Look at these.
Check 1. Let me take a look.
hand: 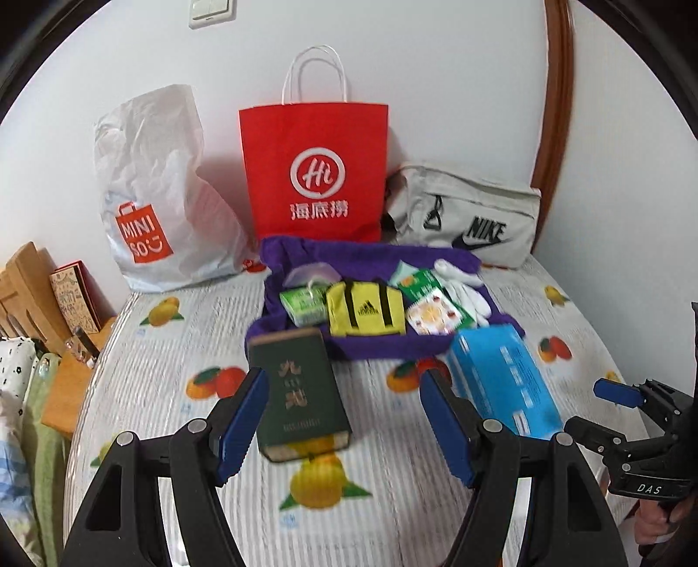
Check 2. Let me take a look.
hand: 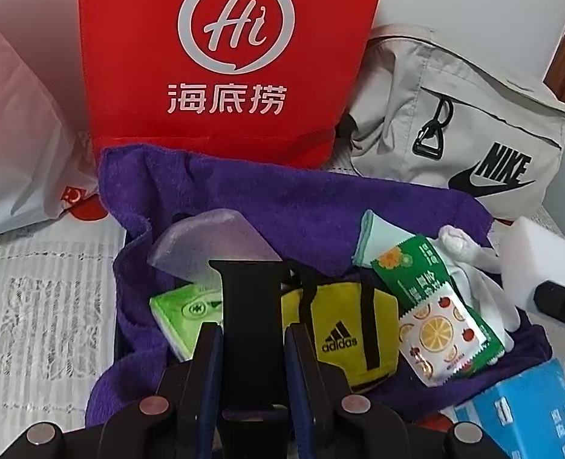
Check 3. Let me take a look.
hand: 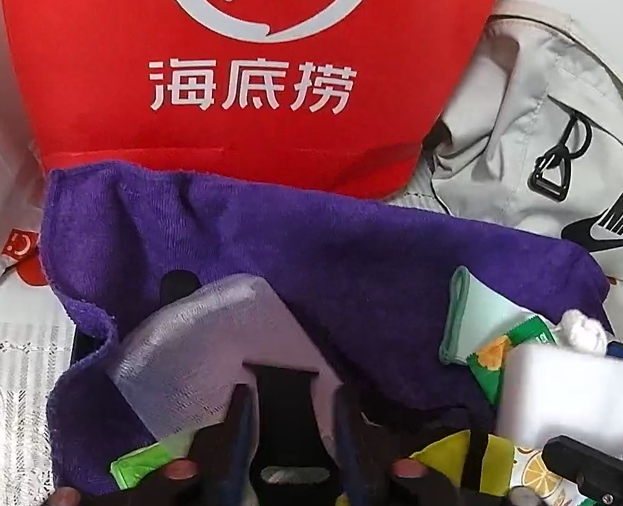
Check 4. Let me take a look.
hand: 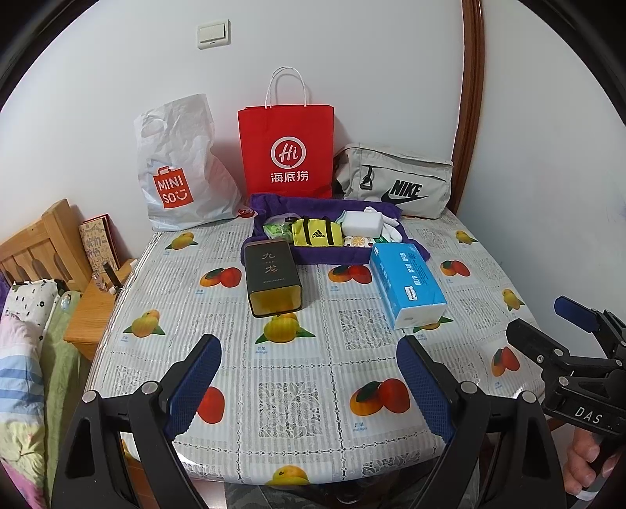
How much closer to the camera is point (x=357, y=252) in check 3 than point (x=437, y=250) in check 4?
11.9 inches.
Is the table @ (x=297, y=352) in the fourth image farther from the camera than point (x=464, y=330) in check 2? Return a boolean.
True
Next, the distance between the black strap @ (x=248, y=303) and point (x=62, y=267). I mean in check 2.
7.6 inches.
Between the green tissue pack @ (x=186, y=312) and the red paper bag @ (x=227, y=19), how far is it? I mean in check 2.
7.8 inches.
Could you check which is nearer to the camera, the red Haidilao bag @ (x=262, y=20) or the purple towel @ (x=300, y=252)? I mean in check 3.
The red Haidilao bag.
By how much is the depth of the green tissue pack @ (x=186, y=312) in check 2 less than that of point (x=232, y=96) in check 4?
11.6 inches.
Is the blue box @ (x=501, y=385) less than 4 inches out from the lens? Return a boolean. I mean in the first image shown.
False
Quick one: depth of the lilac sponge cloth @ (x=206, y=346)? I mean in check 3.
6.0 inches.
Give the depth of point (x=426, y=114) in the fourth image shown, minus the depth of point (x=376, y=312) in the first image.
9.9 inches.
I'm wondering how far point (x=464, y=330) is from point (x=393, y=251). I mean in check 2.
3.5 inches.
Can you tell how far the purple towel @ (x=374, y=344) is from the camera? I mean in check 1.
12.1 inches.
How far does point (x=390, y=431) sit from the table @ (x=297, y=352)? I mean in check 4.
6.7 inches.
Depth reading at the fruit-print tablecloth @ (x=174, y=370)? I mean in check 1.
11.4 inches.
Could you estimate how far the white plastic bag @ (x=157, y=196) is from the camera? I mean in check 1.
10.7 inches.
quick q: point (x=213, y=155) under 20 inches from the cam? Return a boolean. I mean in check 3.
True
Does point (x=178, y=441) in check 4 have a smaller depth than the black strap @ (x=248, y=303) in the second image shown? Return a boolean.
False
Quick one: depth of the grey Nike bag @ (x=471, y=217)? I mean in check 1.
16.9 inches.
